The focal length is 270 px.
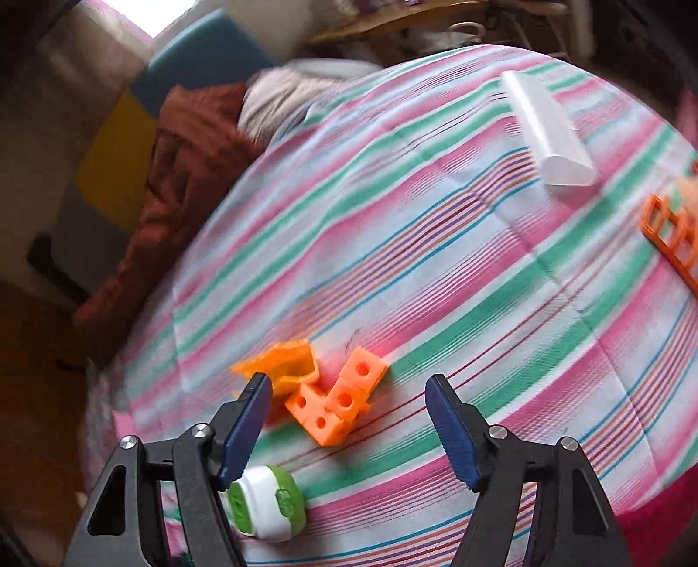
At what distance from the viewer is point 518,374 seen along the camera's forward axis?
0.117 m

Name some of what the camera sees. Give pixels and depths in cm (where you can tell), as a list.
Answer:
- orange grid (672,236)
- orange blocks (336,401): 13.6 cm
- plug-in (266,502): 10.9 cm
- white tube (550,131)

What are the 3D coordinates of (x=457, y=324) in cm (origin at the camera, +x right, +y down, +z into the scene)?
(6.2, 1.1, 14.3)

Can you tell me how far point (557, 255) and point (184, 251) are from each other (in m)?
0.397

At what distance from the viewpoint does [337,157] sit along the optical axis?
0.781 feet

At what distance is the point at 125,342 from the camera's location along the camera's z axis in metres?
0.336

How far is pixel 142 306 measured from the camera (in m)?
0.338

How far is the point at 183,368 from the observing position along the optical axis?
23.9cm

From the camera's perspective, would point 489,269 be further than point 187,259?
No

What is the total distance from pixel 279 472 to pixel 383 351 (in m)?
0.097

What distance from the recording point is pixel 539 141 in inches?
5.11

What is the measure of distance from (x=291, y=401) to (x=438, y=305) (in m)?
0.103

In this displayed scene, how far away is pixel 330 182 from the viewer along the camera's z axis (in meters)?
0.229

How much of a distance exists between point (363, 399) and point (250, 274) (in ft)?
0.523

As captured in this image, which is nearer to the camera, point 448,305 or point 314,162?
point 448,305

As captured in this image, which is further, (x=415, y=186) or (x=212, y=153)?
(x=212, y=153)

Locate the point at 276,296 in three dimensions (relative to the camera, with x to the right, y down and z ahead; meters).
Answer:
(-0.056, -0.007, 0.211)

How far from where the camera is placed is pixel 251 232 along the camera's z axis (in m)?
0.255
